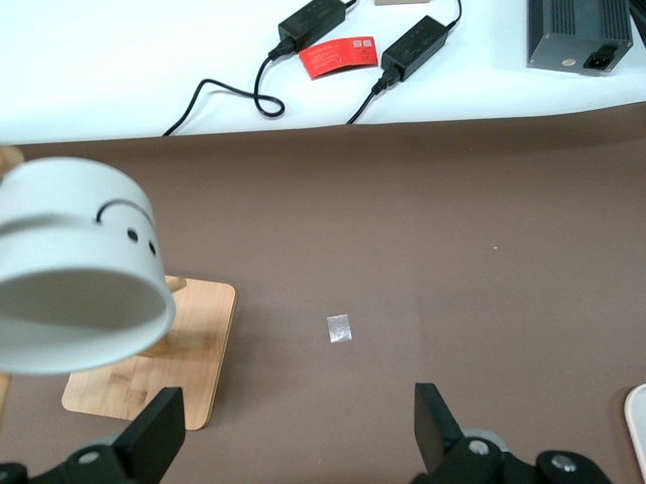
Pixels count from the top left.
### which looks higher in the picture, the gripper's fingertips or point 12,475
The gripper's fingertips.

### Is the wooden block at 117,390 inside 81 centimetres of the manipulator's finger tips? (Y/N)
Y

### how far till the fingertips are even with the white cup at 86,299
Roughly 80 millimetres.

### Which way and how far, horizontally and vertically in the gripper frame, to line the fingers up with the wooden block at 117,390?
Left: 217 millimetres, down: 117 millimetres.

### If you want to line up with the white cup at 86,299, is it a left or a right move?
Left!

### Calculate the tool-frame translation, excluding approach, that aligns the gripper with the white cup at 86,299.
Left: 140 millimetres, up: 22 millimetres.

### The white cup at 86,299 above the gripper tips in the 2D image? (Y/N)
Y.

